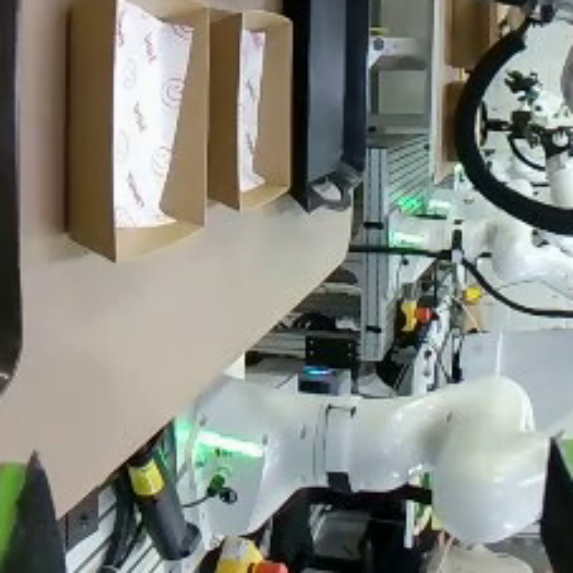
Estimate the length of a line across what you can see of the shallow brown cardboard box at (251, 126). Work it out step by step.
True span: about 15.2 cm
Endpoints: (251, 13), (251, 208)
Span in pixels = 208 - 13 = 195 px
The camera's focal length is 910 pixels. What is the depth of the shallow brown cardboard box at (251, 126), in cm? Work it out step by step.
Distance from the camera = focal length * true span / span in pixels = 910 * 15.2 / 195 = 70.9 cm
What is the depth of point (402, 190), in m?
2.883
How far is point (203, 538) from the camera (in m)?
1.003
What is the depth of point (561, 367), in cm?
264.4
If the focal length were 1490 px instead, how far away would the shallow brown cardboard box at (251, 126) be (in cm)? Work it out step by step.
Distance from the camera = focal length * true span / span in pixels = 1490 * 15.2 / 195 = 116.1 cm
